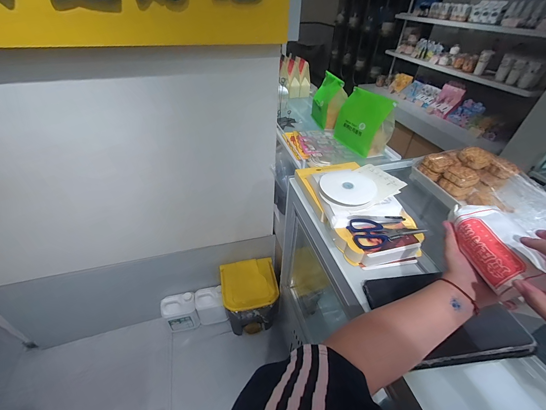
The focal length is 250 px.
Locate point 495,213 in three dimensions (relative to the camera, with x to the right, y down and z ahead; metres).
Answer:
(0.317, 0.012, 0.354)

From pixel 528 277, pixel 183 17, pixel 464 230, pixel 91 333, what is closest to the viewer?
pixel 528 277

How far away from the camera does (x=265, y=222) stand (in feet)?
4.341

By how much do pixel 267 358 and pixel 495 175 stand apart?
1213 millimetres

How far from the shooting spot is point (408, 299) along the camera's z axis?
1.149 ft

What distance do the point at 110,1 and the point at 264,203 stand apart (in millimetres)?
904

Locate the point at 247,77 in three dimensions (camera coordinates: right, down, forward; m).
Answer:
(-0.098, -0.480, 0.938)

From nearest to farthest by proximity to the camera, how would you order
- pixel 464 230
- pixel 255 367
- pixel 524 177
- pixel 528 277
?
pixel 528 277
pixel 464 230
pixel 524 177
pixel 255 367

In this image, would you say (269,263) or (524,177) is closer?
(524,177)

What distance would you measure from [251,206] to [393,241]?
2.785 ft

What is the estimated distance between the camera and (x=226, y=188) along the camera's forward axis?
129.9 centimetres

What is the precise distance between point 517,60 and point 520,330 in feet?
3.362

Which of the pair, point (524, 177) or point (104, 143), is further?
point (104, 143)

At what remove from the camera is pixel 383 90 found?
2100 mm

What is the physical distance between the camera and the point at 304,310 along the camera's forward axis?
0.940 metres

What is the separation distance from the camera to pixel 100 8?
1.918 ft

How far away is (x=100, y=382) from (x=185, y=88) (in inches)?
57.53

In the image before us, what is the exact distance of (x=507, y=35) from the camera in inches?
37.38

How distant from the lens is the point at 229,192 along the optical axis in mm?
1306

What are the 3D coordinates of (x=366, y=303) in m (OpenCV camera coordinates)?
(0.180, 0.190, 0.479)

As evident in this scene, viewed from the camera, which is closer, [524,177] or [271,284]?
[524,177]

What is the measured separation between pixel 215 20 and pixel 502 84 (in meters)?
1.196

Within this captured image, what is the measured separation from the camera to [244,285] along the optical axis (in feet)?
4.042
